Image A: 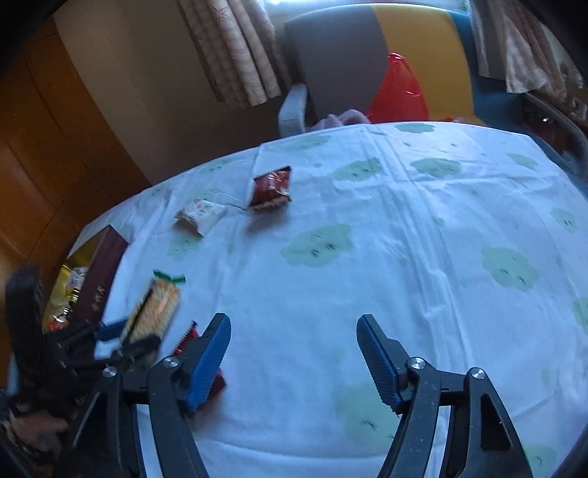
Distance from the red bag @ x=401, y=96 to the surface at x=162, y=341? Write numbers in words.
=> sixty-eight centimetres
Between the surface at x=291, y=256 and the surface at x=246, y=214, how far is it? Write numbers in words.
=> ten centimetres
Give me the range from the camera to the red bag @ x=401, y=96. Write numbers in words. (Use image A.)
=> forty-two centimetres
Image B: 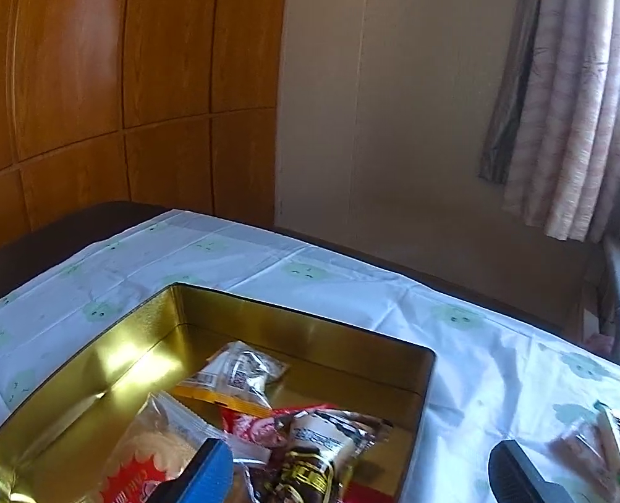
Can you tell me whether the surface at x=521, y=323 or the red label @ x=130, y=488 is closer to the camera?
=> the red label @ x=130, y=488
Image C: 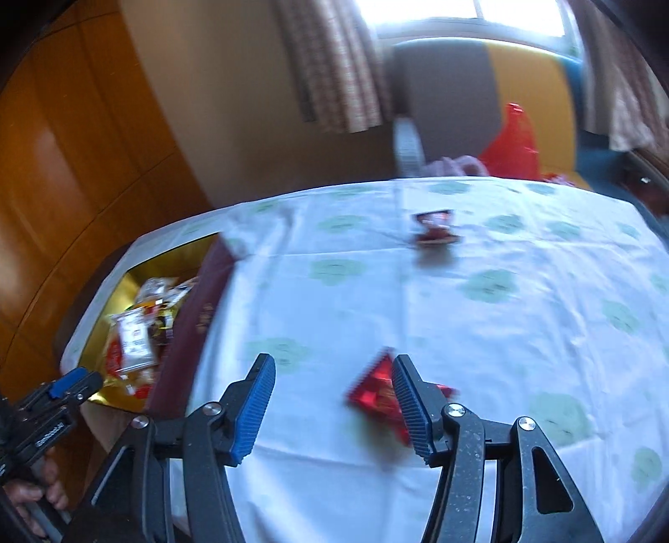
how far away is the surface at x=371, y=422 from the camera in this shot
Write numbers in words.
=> eighteen centimetres
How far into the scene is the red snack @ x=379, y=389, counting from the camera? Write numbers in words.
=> eighteen centimetres
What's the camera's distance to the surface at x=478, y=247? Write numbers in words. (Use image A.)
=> fifteen centimetres
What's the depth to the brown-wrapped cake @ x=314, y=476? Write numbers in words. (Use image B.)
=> nineteen centimetres
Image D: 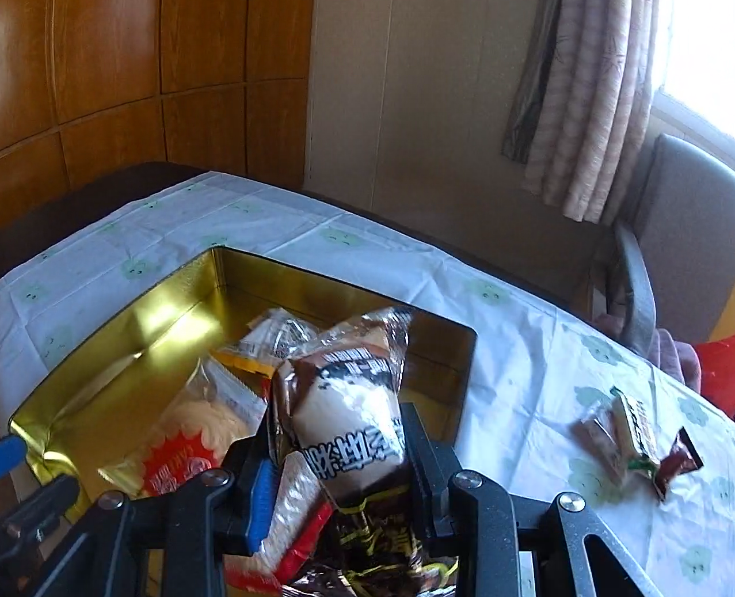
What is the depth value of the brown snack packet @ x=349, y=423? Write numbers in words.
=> eight centimetres
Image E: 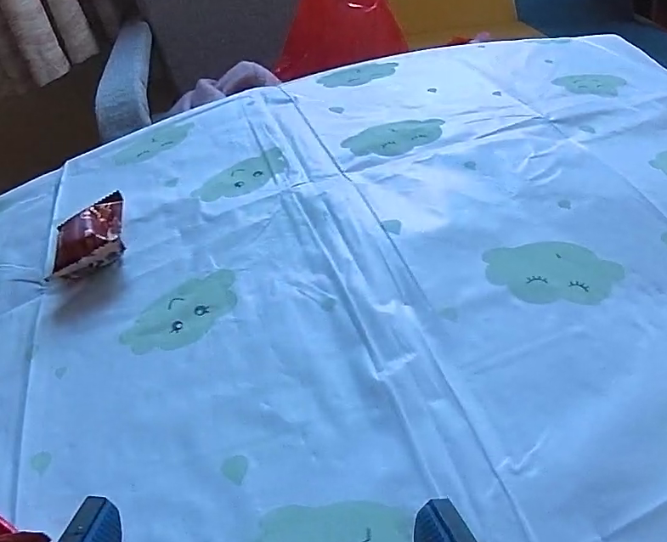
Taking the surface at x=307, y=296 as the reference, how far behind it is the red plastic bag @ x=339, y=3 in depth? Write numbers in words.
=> thirty-six centimetres
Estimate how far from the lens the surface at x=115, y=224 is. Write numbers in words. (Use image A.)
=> forty-three centimetres
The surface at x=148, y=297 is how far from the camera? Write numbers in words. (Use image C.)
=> thirty-three centimetres
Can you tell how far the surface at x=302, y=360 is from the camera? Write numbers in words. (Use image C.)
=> twenty-four centimetres
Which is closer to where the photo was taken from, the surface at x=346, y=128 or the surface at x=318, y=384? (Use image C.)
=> the surface at x=318, y=384
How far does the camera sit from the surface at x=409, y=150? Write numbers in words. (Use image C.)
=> fifty-seven centimetres
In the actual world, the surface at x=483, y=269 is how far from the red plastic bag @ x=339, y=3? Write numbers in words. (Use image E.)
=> fifty-one centimetres
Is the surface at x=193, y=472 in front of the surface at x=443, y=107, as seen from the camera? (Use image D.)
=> yes
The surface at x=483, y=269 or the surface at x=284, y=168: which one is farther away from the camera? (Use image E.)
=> the surface at x=284, y=168
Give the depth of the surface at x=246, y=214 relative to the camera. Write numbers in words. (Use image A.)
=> twenty-seven centimetres
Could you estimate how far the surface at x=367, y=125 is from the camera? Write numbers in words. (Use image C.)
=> eighty-nine centimetres
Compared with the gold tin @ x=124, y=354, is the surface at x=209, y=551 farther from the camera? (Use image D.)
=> no
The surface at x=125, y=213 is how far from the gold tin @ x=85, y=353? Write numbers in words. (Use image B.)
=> sixty centimetres
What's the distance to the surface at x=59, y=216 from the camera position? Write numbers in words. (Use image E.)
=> thirty-seven centimetres
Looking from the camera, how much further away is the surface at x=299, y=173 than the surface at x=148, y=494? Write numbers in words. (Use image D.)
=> one hundred sixty-two centimetres
